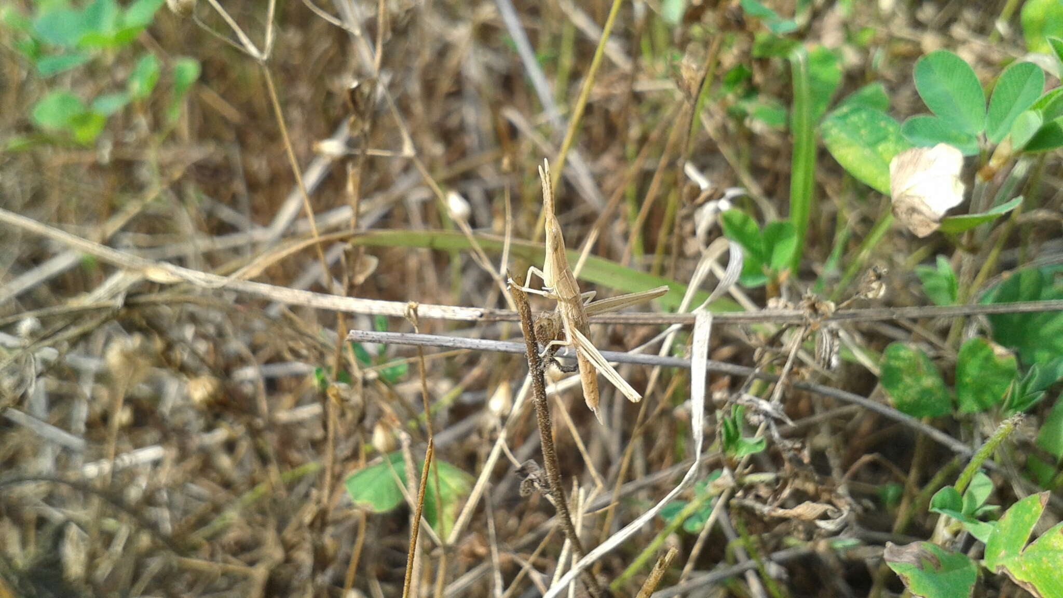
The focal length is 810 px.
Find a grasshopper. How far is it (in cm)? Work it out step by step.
Position in the image: (576, 308)
Opposite edges: (540, 167), (600, 420)
Size in the image = √((600 - 540)² + (420 - 167)²) = 260 px
Actual size ≈ 4.7 cm
Depth = focal length × actual size / size in the image = 810 × 4.7 / 260 = 14.6 cm
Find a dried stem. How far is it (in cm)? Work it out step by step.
Position in the image: (547, 425)
Opposite edges: (512, 279), (594, 594)
Size in the image = √((594 - 512)² + (594 - 279)²) = 325 px
Actual size ≈ 5.8 cm
Depth = focal length × actual size / size in the image = 810 × 5.8 / 325 = 14.5 cm
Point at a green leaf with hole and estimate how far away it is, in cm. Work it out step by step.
Position in the image: (390, 496)
Opposite edges: (344, 481), (466, 496)
Size in the image = √((466 - 344)² + (496 - 481)²) = 123 px
Actual size ≈ 2.8 cm
Depth = focal length × actual size / size in the image = 810 × 2.8 / 123 = 18.4 cm
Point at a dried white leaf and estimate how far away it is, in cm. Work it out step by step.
Position in the image: (925, 186)
Opposite edges: (910, 230), (940, 144)
Size in the image = √((940 - 910)² + (230 - 144)²) = 91 px
Actual size ≈ 1.7 cm
Depth = focal length × actual size / size in the image = 810 × 1.7 / 91 = 15.1 cm
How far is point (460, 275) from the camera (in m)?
0.279
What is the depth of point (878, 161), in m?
0.175
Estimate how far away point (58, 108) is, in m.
0.246
